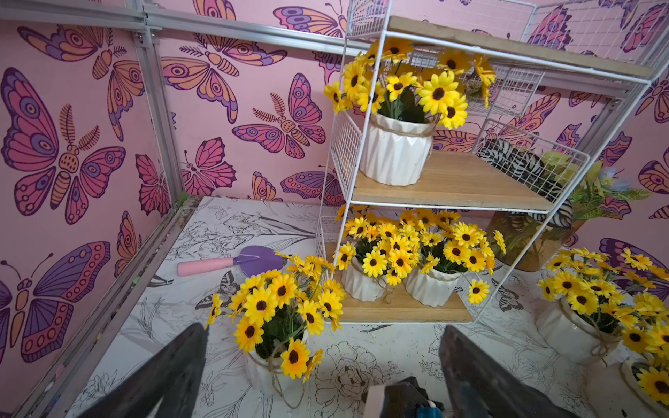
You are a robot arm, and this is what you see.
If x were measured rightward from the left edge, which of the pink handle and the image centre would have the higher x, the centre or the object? the centre
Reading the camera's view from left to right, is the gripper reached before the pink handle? no
